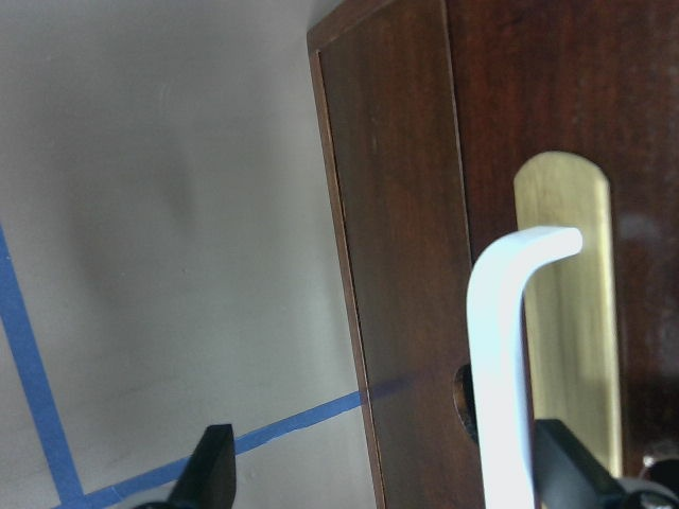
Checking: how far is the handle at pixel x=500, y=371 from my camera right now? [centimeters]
13.0 cm
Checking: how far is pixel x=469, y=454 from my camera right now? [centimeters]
21.3 cm
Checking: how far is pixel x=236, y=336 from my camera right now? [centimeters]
26.4 cm
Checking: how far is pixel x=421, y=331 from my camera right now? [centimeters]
22.5 cm
